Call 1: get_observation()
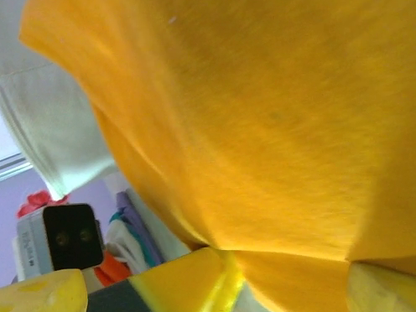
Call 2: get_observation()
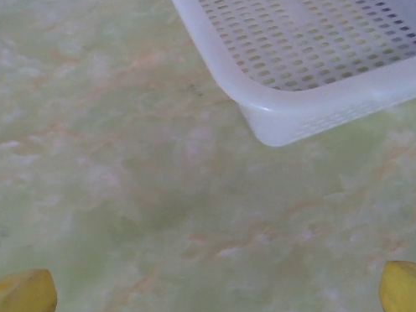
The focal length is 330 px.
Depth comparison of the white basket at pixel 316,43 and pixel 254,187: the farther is the white basket at pixel 316,43.
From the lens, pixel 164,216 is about 23.3 cm away.
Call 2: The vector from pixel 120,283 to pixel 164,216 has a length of 5.3 cm.
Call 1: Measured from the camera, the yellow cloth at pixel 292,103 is 8.2 cm away.
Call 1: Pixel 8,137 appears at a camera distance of 68.8 cm.
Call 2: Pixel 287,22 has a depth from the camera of 30.9 cm.
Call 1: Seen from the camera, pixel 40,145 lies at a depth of 26.5 cm.
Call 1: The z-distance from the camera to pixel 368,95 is 6.8 cm.
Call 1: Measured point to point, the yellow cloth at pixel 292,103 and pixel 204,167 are 4.7 cm apart.
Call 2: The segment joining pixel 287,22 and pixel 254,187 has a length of 17.1 cm.
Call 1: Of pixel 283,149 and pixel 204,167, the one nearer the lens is pixel 283,149.
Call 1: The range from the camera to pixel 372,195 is 7.6 cm.
